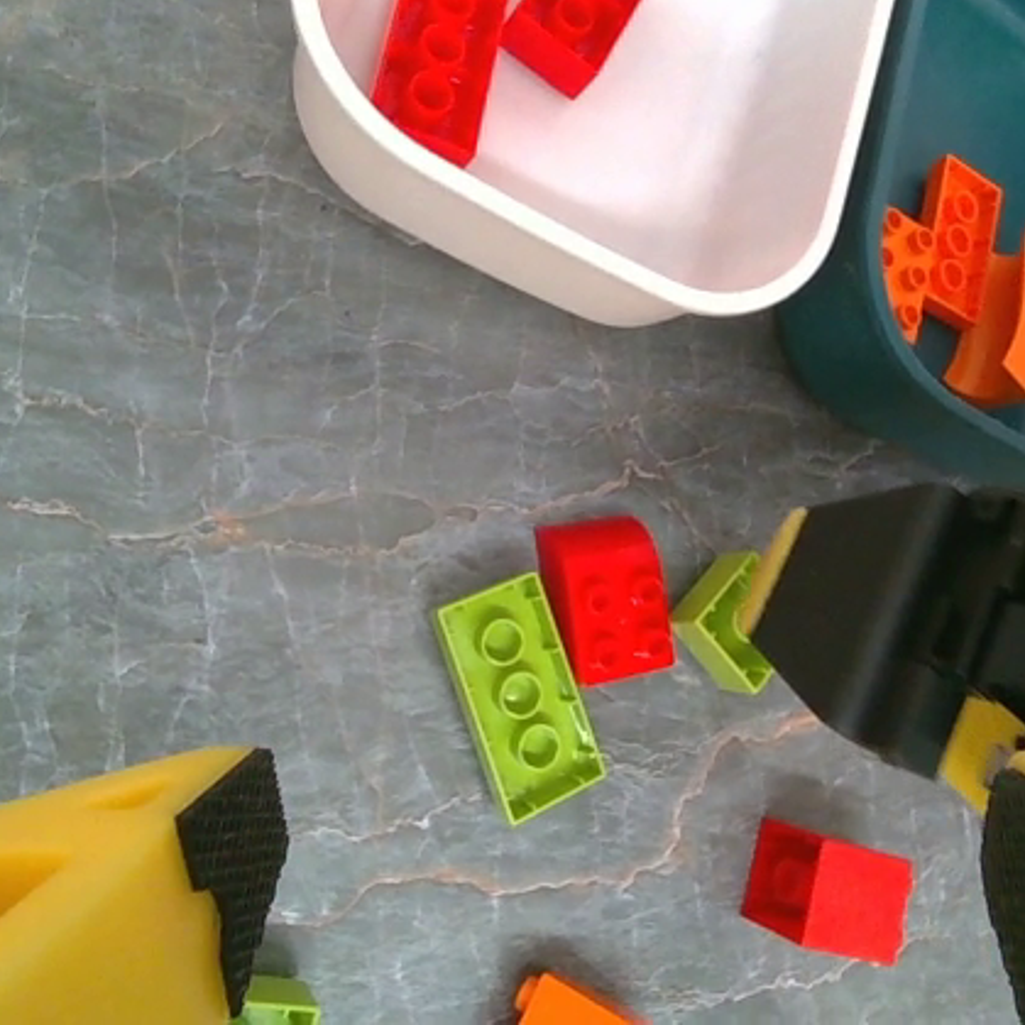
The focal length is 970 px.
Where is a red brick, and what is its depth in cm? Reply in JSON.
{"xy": [605, 598], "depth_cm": 28.0}
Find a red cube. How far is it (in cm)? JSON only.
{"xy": [825, 886], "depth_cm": 28.7}
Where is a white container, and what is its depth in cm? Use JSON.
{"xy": [708, 121], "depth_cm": 34.6}
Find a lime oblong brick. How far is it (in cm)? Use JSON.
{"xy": [519, 698], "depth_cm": 27.8}
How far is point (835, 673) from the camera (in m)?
0.207
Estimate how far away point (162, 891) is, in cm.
7.2
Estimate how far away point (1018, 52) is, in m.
0.436
